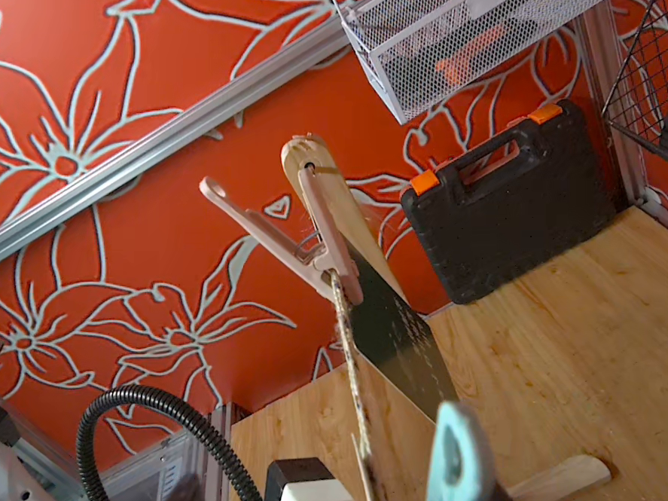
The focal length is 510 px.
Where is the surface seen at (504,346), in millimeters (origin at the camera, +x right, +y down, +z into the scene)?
(232, 118, 695)

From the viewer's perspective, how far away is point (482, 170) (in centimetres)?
71.9

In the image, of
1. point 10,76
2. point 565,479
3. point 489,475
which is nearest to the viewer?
point 489,475

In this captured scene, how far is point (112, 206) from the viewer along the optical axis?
68.9 cm

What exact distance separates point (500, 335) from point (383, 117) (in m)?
0.326

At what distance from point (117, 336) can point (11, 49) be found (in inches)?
16.01

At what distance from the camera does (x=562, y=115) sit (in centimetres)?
66.7

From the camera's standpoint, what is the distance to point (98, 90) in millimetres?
613

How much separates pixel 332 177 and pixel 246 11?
0.401 meters

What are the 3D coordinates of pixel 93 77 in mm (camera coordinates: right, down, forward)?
(-293, -198, 604)

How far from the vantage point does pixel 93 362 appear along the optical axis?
81.4 cm

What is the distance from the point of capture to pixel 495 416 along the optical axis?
24.92 inches

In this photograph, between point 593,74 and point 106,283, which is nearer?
point 593,74

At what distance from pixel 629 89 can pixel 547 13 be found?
26.9 centimetres

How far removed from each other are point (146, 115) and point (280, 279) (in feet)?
0.975

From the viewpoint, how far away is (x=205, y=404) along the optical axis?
89.2cm

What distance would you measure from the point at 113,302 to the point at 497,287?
22.75 inches

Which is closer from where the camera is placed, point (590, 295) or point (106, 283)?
point (590, 295)

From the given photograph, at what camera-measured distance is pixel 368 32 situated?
596 mm

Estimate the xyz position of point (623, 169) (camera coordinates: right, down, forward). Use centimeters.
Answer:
(43.0, -11.5, 74.2)

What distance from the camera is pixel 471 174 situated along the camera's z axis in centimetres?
71.9

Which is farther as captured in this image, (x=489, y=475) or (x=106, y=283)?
(x=106, y=283)

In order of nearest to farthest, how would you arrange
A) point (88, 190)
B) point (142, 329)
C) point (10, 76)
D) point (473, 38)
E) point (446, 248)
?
1. point (473, 38)
2. point (10, 76)
3. point (88, 190)
4. point (446, 248)
5. point (142, 329)
